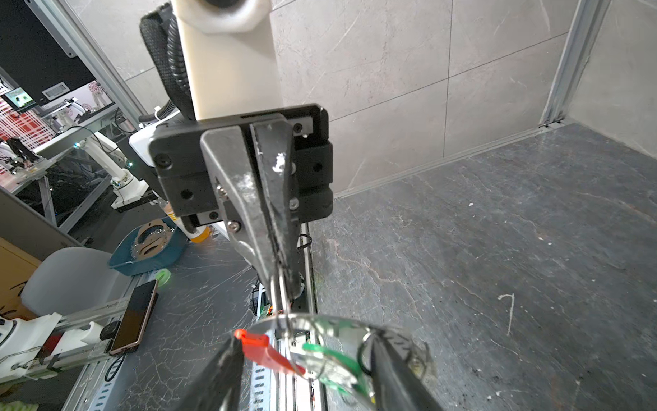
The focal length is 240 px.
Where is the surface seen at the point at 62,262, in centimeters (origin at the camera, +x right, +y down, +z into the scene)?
(-95.6, 19.1, 77.7)

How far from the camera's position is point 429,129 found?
711mm

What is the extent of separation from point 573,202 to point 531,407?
37.2 cm

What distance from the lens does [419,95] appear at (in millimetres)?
648

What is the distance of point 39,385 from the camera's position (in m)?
0.562

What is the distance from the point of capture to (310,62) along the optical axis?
559 mm

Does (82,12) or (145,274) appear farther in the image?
(145,274)

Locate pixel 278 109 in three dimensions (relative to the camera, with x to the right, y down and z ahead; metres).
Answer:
(-0.031, -0.054, 0.144)

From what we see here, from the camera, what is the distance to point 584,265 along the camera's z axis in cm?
43.1

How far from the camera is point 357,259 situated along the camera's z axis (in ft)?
1.791

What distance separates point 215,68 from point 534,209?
2.041ft

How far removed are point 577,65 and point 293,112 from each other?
2.719ft

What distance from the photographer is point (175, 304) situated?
0.582m

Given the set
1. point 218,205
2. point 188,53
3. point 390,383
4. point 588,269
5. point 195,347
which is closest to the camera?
point 390,383

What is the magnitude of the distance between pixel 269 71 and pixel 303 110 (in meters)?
0.029

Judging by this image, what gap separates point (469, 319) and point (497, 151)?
1.455 feet

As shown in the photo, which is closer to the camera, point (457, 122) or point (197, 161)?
point (197, 161)

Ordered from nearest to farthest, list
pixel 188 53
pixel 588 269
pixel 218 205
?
pixel 188 53, pixel 218 205, pixel 588 269

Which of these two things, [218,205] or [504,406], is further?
[504,406]

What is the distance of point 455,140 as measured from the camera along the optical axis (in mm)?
746

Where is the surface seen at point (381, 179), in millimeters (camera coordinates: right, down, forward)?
(160, -75, 779)

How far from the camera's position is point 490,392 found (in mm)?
347

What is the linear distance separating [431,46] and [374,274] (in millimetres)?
502
